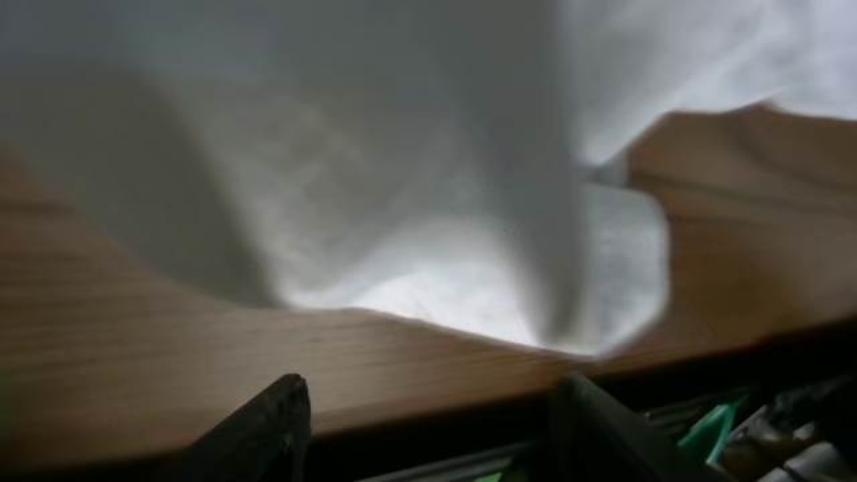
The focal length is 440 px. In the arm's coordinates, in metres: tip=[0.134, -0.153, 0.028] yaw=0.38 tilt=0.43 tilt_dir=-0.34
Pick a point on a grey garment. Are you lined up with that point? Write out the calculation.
Grey garment: pixel (335, 151)
Where the gripper would land: (381, 266)
Offset right in the image ≈ -0.007 m
Offset up in the image ≈ 0.038 m
Image right, in the arm's axes = (cos(yaw), sin(yaw)) = (cos(0.38), sin(0.38)) = (0.929, 0.371)
Image up, in the arm's axes = (-sin(yaw), cos(yaw)) = (-0.371, 0.929)
Move = offset right * image right + offset up * image up = -0.007 * (0.929, 0.371) + 0.038 * (-0.371, 0.929) = (-0.021, 0.033) m
Goal = tip + move = (0.134, -0.153) + (-0.021, 0.033) = (0.113, -0.120) m
Length of the move = sqrt((-0.021)^2 + 0.033^2) = 0.039 m
Lined up (within 0.02 m)? 0.039 >= 0.02, so no
